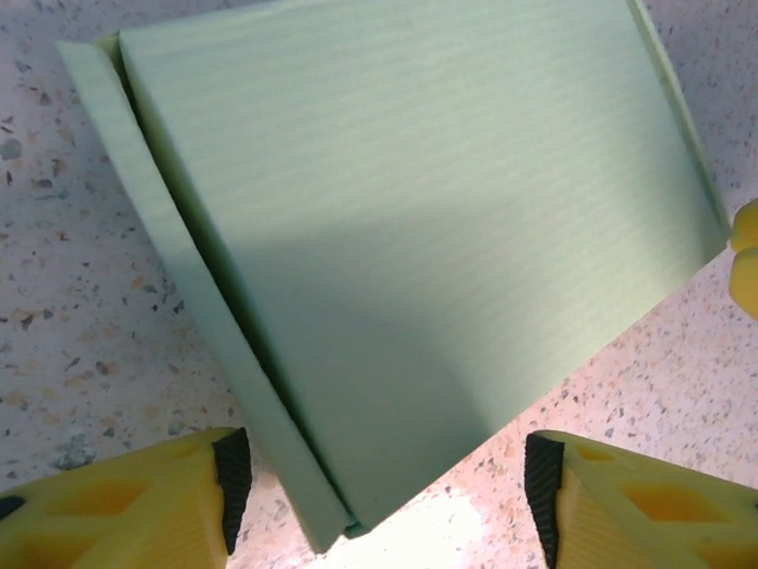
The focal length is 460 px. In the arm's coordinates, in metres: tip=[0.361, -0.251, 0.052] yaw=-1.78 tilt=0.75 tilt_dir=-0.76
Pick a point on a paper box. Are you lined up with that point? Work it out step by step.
Paper box: at (403, 225)
Going straight down, the gripper lands at: (385, 453)
Offset right in the image ≈ 0.002 m
Offset up in the image ≈ 0.045 m
Image right, in the arm's axes = (cos(yaw), sin(yaw)) = (cos(-1.78), sin(-1.78)) = (-0.208, -0.978)
Image up, in the arm's axes = (-sin(yaw), cos(yaw)) = (0.978, -0.208)
Move = offset right × image right + offset up × image up = 0.002 × (-0.208, -0.978) + 0.045 × (0.978, -0.208) = (0.044, -0.011) m
Target = tip + move = (0.361, -0.251) + (0.044, -0.011) = (0.405, -0.262) m
Distance to move = √(0.044² + (-0.011)²) = 0.045 m
Lined up (within 0.02 m)? 0.045 ≥ 0.02, so no
